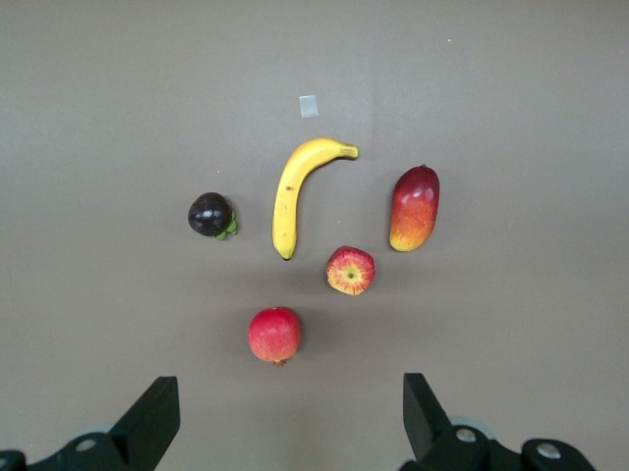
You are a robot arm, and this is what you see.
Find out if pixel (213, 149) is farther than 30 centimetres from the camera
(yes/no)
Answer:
Yes.
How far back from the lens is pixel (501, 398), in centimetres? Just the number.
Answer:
60.4
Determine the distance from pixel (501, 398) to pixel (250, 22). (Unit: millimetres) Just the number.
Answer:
687
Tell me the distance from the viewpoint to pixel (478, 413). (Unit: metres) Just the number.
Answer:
0.610
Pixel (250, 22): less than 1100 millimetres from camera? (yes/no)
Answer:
Yes.
